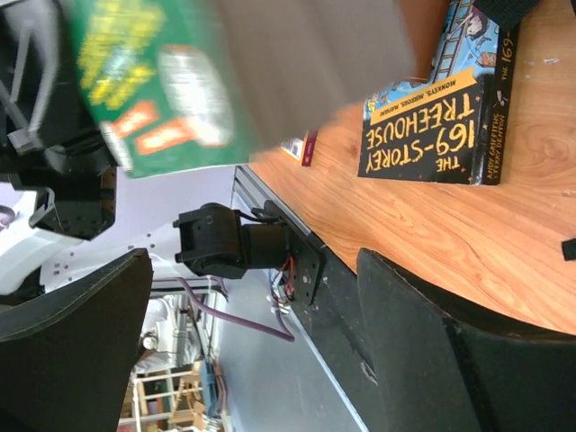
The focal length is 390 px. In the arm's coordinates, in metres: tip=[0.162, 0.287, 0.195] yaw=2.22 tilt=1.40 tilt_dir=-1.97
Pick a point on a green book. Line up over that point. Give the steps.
Green book: pixel (184, 101)
Where the gripper would land: (568, 261)
Offset right in the image: about 0.062 m, ignoring height (the point only appears left of the landing spot because of the viewpoint)
Offset up in the image: about 0.033 m
Image right, in the arm's axes = (cos(yaw), sin(yaw)) = (cos(2.22), sin(2.22)) = (-0.605, 0.797)
Image up, in the arm's axes = (-sin(yaw), cos(yaw)) = (-0.797, -0.605)
Move = offset right * image right + offset up * image up = 0.062 * (-0.605, 0.797) + 0.033 * (-0.797, -0.605) = (-0.064, 0.029) m
New position = tip + move = (0.162, 0.287) + (-0.064, 0.029) = (0.098, 0.316) m
Length of the move = sqrt((-0.064)^2 + 0.029^2) = 0.070 m
Lined up to begin with (within 0.02 m)? 0.070 >= 0.02, so no
